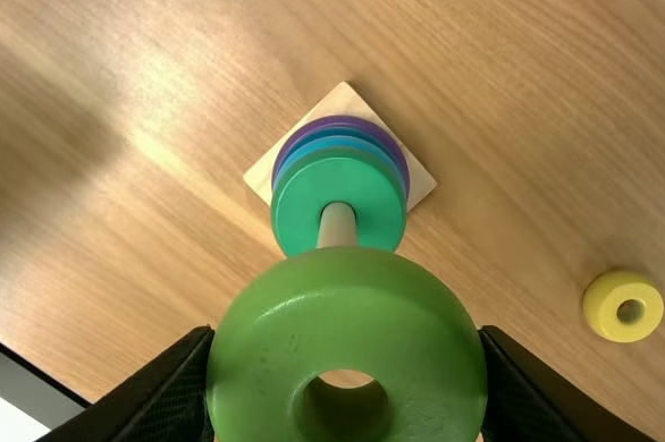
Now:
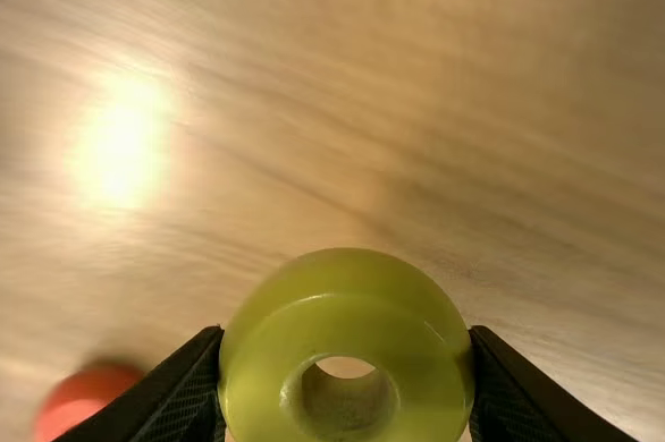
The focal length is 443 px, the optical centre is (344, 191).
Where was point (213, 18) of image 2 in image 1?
[585, 198]
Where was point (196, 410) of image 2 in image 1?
on the gripper
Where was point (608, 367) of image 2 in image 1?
out of view
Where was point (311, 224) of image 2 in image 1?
[572, 302]
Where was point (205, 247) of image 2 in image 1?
[518, 294]
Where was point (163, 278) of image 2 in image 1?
[488, 301]
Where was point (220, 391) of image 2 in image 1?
on the gripper
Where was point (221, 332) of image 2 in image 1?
on the gripper
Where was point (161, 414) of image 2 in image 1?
on the gripper
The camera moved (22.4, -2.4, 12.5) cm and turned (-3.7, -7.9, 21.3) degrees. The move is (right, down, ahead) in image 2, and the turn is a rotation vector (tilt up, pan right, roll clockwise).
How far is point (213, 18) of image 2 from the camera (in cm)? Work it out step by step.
Same point in image 1: (585, 198)
Lens distortion: small
With the camera's turn undone = (585, 198) rotated by (3.7, 7.9, -21.3) degrees = (651, 61)
Disparity in x = 651 - 213 = 438 px
Pixels from centre = 651 - 344 = 307 px
Depth = (focal length * move right - pixels from centre * move ahead) / disparity = (443 * 22.4 - 307 * 12.5) / 438 = (9923.2 - 3837.5) / 438 = 6085.7 / 438 = 13.9 cm
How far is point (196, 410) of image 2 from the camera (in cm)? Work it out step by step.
Same point in image 1: it moves with the camera, so can't triangulate
Estimated depth ≈ 7.8 cm
